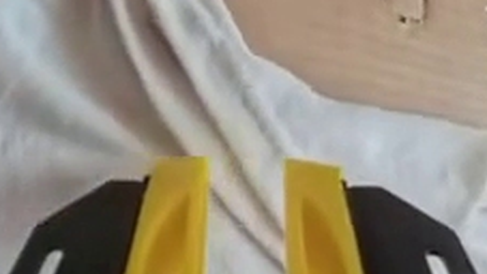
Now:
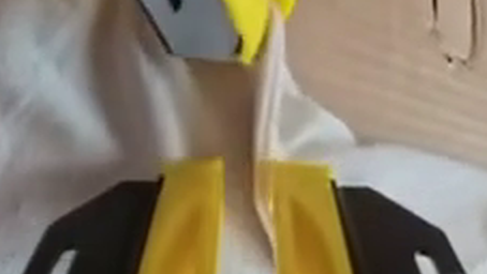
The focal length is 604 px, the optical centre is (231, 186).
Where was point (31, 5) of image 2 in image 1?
out of view
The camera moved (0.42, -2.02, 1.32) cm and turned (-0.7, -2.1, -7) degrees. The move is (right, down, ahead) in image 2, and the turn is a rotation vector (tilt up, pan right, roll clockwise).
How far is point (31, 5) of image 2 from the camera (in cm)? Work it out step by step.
Match in image 1: out of view, so can't triangulate
Depth by eye ~ 21.5 cm
